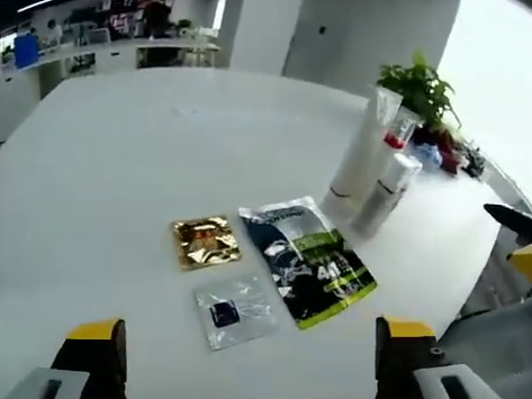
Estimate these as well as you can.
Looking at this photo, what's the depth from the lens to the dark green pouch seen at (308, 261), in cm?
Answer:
About 25.6 centimeters.
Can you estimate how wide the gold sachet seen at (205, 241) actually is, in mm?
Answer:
About 63 millimeters.
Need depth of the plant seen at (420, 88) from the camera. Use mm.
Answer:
About 637 millimeters.
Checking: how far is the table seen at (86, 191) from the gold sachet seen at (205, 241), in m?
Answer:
About 0.182 meters.
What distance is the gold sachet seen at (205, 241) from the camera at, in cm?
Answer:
About 25.5 centimeters.
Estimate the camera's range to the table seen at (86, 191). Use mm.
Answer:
About 268 millimeters.
